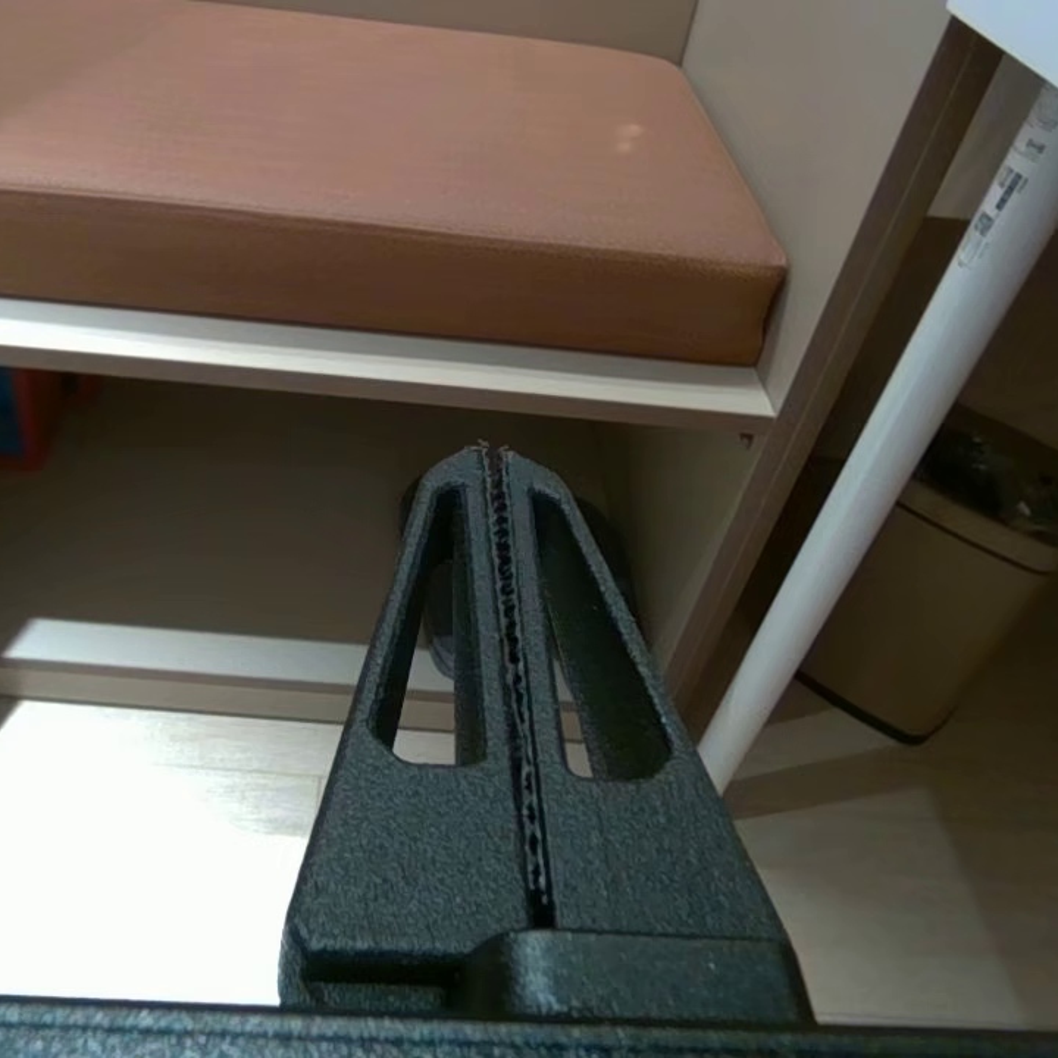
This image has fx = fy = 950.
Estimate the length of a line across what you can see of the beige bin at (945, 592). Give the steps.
Physical size: about 33.0 cm
Edge pixels: (867, 722), (1037, 442)
Size in the image = sqrt((1037 - 867)^2 + (722 - 442)^2) = 328 px
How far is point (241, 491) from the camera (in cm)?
110.0
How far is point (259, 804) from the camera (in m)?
0.894
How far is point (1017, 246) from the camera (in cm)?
50.2
